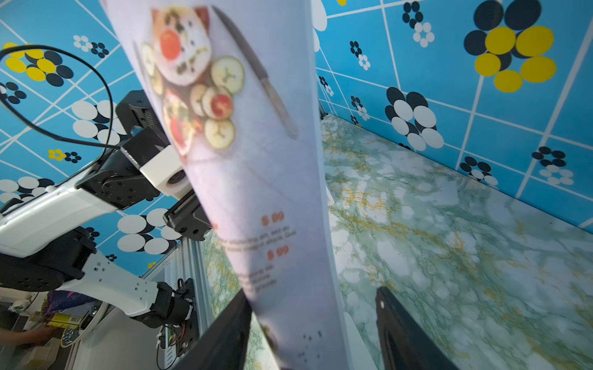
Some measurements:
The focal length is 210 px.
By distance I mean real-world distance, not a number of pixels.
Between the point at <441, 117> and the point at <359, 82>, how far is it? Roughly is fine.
22 centimeters
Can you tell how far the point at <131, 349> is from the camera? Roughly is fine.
66 centimeters
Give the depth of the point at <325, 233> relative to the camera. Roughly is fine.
8 centimeters
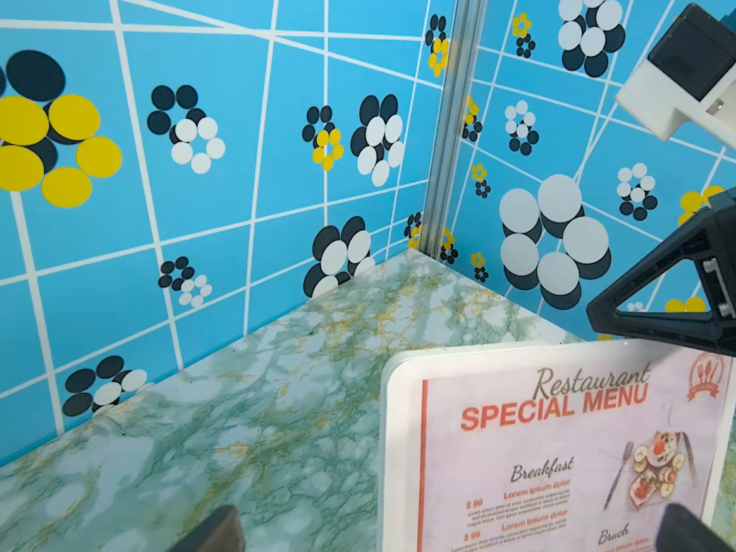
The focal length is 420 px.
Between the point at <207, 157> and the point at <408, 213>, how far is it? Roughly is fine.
40 centimeters
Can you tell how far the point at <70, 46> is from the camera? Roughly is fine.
37 centimeters
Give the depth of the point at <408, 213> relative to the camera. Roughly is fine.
80 centimeters
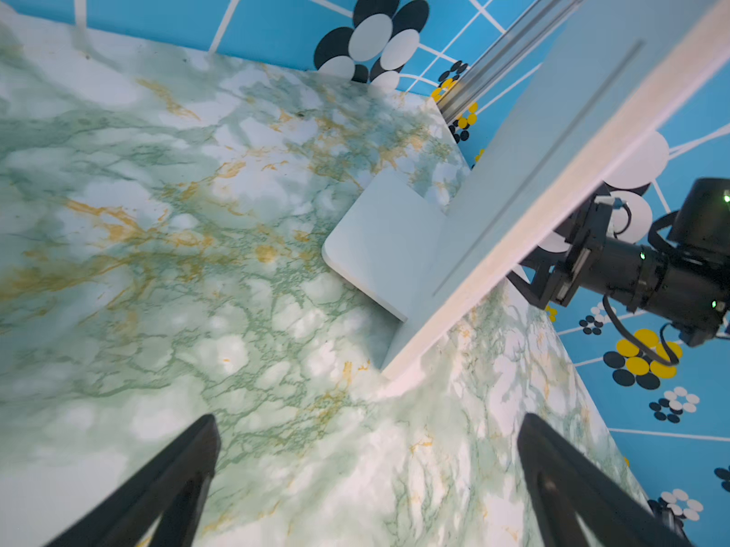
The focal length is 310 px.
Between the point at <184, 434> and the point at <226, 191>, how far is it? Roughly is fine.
18 centimeters
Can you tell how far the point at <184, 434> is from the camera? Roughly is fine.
8 centimeters
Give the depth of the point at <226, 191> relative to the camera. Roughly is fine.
22 centimeters
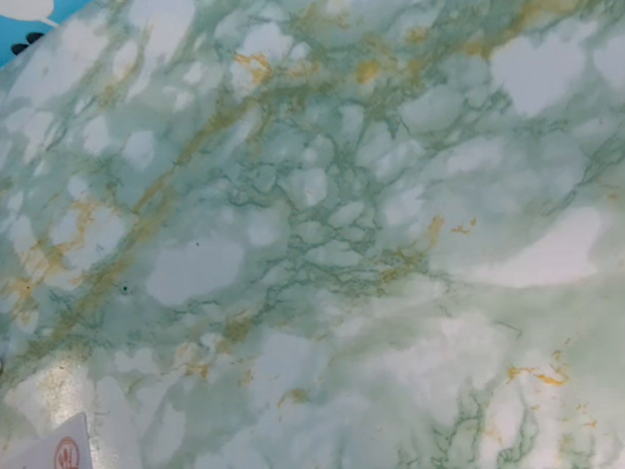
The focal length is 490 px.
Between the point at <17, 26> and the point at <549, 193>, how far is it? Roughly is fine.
48 centimeters
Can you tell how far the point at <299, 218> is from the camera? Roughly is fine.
30 centimeters
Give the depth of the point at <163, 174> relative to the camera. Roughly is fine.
38 centimeters
